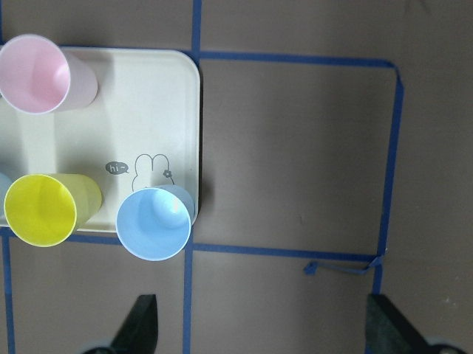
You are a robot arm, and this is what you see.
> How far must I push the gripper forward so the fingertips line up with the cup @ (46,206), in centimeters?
23.7 cm.
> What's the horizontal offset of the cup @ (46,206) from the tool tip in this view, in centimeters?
23.7 cm to the left.
